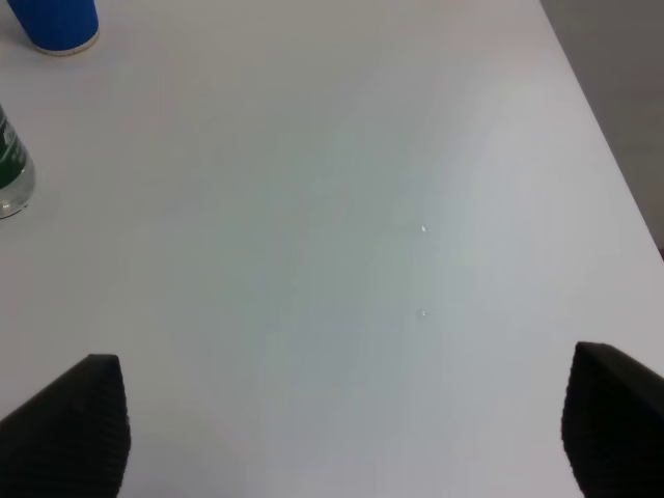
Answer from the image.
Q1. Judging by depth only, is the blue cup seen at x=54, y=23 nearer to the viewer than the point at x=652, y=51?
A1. yes

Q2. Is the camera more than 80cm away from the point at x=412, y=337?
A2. no

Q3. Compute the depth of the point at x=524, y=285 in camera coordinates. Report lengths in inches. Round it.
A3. 16in

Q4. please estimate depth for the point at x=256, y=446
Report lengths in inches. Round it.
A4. 14in

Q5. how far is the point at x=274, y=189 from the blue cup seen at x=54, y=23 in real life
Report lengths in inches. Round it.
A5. 9in

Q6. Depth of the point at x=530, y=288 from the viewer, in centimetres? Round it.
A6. 41cm

